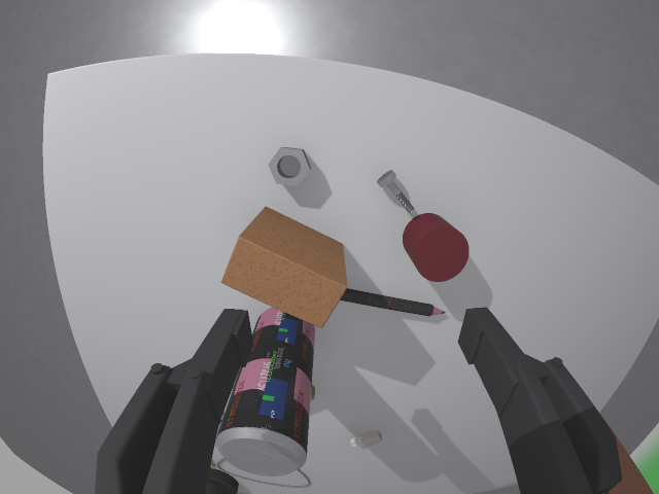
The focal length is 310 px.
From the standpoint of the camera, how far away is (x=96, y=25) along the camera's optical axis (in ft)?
2.00

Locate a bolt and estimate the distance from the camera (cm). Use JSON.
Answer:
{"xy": [394, 189], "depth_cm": 21.2}

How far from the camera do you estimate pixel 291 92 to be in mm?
197

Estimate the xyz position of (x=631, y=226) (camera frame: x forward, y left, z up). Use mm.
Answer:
(229, -349, 23)

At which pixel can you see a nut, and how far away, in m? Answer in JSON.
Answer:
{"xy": [280, 174], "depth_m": 0.207}

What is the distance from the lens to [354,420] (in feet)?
1.03

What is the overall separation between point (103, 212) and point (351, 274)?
0.767 ft

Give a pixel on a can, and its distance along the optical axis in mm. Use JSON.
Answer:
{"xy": [271, 399], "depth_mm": 156}

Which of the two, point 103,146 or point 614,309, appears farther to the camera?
point 614,309

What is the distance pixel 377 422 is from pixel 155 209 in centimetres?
32.4

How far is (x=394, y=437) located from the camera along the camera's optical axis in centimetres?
32.8

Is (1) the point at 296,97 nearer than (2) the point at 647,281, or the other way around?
(1) the point at 296,97

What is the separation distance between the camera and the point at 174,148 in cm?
21.0

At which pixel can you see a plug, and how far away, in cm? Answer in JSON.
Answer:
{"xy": [367, 438], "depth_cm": 31.1}

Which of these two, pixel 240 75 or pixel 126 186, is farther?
pixel 126 186

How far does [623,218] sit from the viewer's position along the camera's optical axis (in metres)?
0.23

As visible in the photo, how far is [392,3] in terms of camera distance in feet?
2.08

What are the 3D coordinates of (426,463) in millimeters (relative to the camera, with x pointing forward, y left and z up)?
(358, -145, -322)

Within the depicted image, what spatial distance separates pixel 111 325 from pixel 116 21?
0.98 metres

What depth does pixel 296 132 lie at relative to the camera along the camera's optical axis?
0.681ft

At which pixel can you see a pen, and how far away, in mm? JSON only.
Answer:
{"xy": [389, 303], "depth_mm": 244}

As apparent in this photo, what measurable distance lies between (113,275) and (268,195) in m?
0.18

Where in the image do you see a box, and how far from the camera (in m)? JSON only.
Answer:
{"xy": [288, 267], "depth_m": 0.164}
